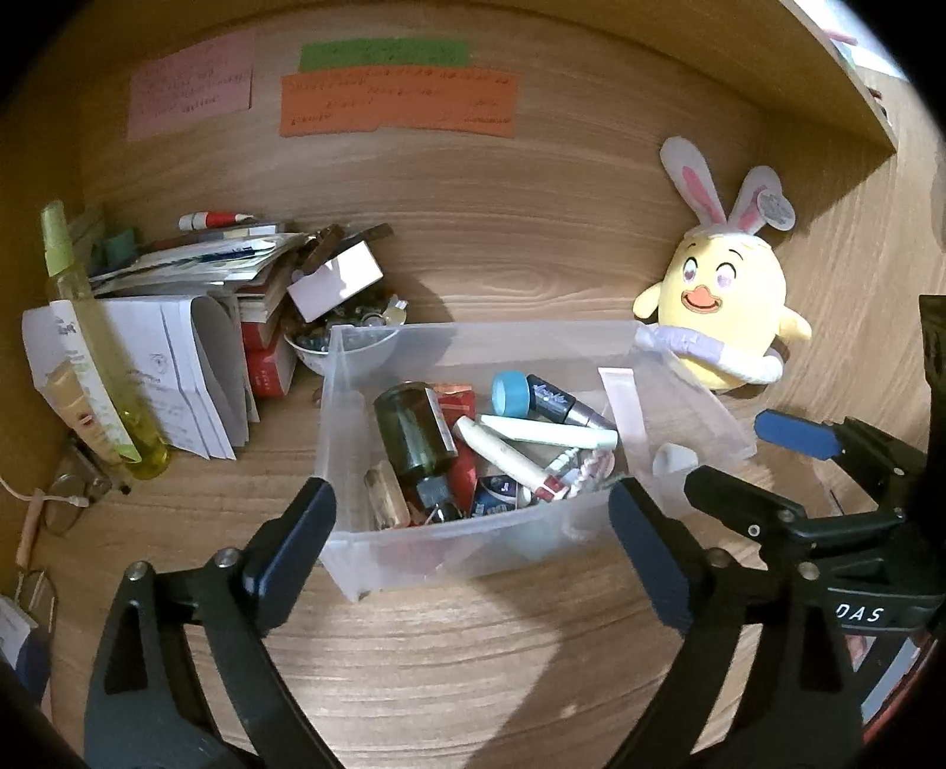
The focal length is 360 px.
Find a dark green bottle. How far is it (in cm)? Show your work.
Location: (415, 433)
Edges: (392, 465), (453, 443)
Span in pixels = √((453 - 392)² + (465 - 443)²) = 65 px
Real span ≈ 3.8 cm
Distance from the camera = focal length × real span / span in pixels = 360 × 3.8 / 65 = 21.0 cm
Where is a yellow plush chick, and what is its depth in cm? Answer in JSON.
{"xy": [721, 287], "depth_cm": 28.2}
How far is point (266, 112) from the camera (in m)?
0.212
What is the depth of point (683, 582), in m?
0.061
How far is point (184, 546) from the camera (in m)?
0.167
